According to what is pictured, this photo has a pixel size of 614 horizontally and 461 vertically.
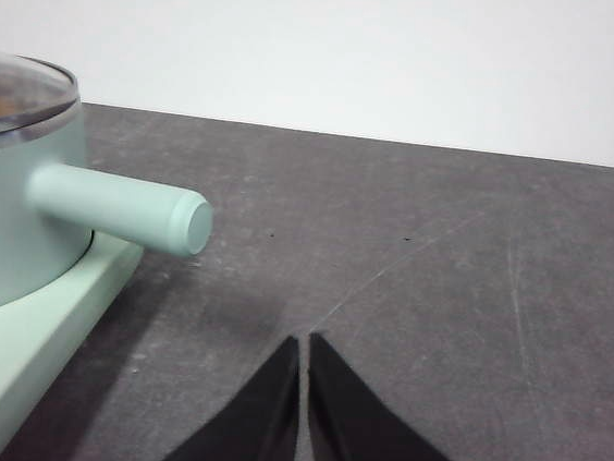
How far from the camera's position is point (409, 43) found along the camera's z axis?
657mm

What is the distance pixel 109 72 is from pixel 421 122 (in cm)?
45.8

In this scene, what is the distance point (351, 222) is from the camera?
19.07 inches

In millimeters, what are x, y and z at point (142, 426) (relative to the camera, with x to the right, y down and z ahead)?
(-87, 103, 258)

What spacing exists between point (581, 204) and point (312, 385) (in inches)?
22.96

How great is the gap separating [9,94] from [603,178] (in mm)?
696

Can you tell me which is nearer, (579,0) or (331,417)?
(331,417)

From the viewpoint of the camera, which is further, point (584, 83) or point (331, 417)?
point (584, 83)

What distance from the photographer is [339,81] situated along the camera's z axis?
68.8 cm

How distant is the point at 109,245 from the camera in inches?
11.82

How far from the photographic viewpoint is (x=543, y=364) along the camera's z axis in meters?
0.33

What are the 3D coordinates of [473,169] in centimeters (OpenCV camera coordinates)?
(21.9, -8.1, 65.4)

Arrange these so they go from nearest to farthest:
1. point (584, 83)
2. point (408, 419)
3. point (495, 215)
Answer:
1. point (408, 419)
2. point (495, 215)
3. point (584, 83)

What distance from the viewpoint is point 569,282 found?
1.402ft

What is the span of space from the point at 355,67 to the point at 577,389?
499mm

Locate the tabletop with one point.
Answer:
[434, 279]

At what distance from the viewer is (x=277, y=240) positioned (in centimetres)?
44.0

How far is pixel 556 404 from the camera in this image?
301mm
